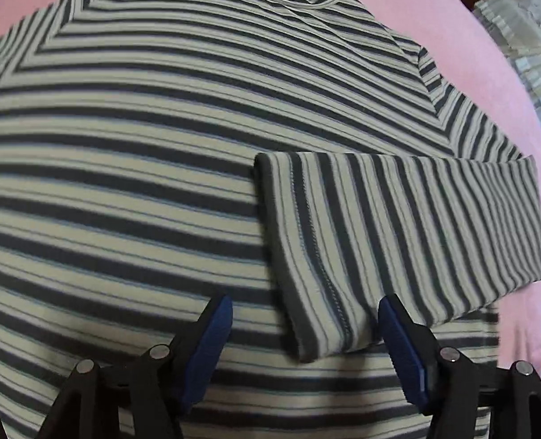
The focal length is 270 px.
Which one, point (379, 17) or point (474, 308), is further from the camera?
point (379, 17)

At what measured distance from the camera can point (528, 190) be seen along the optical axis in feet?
0.663

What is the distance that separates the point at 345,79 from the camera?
16.6 centimetres

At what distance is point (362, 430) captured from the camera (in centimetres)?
9.6

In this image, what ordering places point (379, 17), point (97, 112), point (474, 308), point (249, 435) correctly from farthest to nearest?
point (379, 17), point (474, 308), point (97, 112), point (249, 435)

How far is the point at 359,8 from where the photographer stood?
20.2cm

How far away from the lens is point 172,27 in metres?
0.138

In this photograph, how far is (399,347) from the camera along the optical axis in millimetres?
80

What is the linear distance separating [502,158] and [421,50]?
14.7 cm

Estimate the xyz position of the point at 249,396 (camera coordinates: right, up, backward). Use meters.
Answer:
(-0.010, -0.071, -0.094)

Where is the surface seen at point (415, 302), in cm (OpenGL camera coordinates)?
(7.5, -4.3, -12.4)

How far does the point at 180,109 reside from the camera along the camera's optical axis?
0.406 ft

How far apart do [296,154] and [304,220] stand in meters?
0.033

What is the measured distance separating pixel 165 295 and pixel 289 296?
0.049m

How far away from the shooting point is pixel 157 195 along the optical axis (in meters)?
0.108

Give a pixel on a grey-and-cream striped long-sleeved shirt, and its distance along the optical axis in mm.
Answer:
[126, 150], 110 mm

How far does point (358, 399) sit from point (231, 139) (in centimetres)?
13.7

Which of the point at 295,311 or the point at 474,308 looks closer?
the point at 295,311
